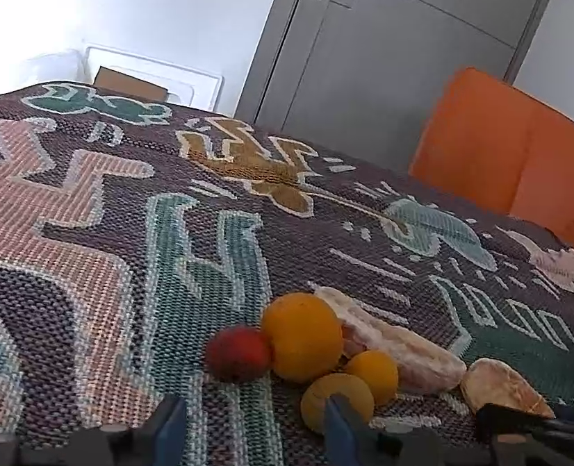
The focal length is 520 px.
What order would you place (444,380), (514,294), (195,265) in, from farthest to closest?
(514,294)
(195,265)
(444,380)

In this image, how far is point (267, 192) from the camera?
36.6cm

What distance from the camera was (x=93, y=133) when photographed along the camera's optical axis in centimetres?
36.2

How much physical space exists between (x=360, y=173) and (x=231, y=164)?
15.7 cm

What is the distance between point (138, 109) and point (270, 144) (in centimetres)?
12.3

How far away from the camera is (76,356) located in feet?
0.578

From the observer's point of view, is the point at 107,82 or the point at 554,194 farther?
the point at 107,82

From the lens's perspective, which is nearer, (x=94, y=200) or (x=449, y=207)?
(x=94, y=200)

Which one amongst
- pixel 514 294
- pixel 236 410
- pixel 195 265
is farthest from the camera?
pixel 514 294

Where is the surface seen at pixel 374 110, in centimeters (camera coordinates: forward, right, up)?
(172.0, 29.8, 41.7)

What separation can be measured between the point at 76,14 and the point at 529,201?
1.412 m

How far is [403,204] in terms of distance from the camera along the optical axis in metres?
0.442

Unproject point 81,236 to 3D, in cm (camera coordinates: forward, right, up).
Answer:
(24.2, -10.0, 0.0)

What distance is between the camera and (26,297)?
0.627 ft

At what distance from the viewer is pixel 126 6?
148.1 centimetres

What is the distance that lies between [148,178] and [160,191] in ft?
0.057

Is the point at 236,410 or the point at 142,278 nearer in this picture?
the point at 236,410

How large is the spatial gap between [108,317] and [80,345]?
2.0 centimetres

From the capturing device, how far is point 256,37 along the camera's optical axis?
5.169 feet

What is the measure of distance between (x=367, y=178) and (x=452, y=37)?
1.375 metres

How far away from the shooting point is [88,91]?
451 millimetres

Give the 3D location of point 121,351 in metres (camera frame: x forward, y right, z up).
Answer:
(0.187, -0.063, -0.045)

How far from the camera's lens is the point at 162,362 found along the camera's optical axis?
0.190 m
